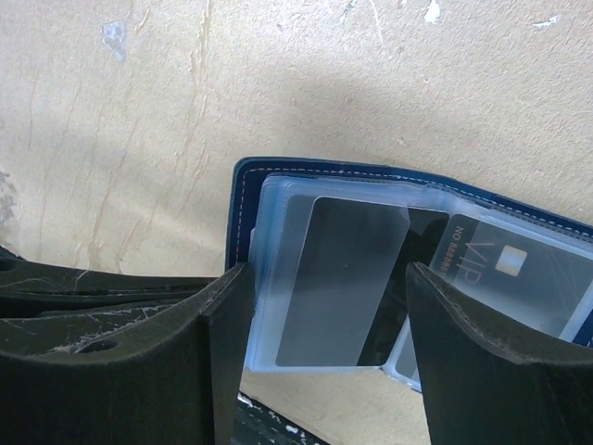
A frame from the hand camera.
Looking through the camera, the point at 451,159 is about 0.15 m away.
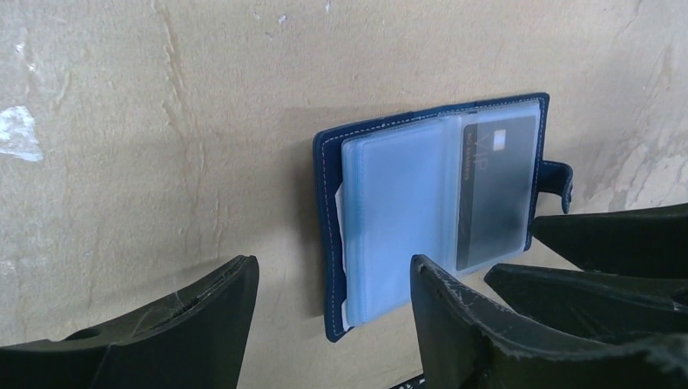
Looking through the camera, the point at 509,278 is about 0.18 m away.
